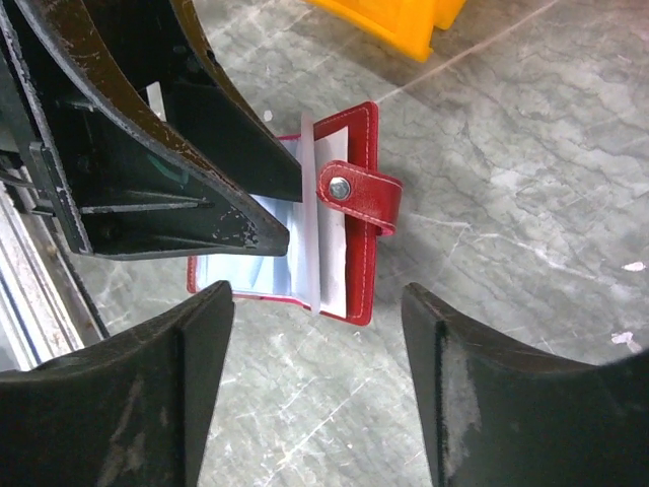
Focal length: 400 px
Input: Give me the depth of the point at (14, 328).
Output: 38.7 cm
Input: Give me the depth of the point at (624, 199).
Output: 17.5 cm
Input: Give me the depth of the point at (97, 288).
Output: 33.5 cm
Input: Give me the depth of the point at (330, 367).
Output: 23.7 cm
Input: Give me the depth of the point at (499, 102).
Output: 19.8 cm
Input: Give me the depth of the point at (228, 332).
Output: 14.6 cm
